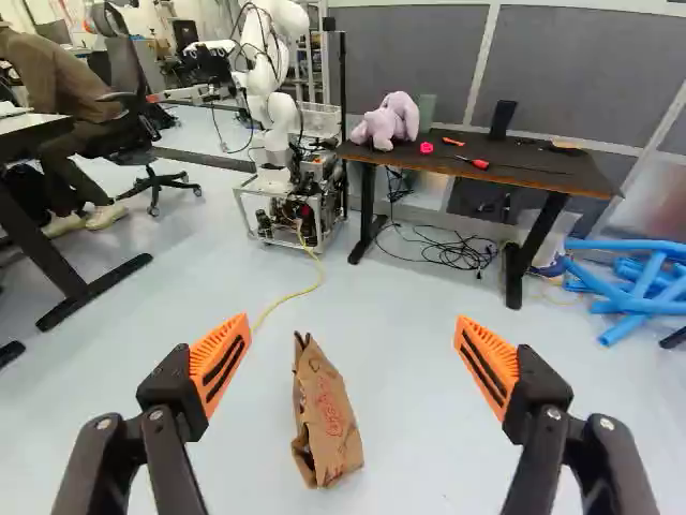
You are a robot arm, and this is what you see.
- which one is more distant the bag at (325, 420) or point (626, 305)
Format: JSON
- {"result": "point (626, 305)"}
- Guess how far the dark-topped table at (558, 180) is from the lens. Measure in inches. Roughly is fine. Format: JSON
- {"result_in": 37}
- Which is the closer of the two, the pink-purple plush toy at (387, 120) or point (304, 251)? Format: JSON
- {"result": "pink-purple plush toy at (387, 120)"}
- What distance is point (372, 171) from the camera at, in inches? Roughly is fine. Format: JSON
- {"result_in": 54}
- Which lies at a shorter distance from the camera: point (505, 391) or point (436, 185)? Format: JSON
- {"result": "point (505, 391)"}
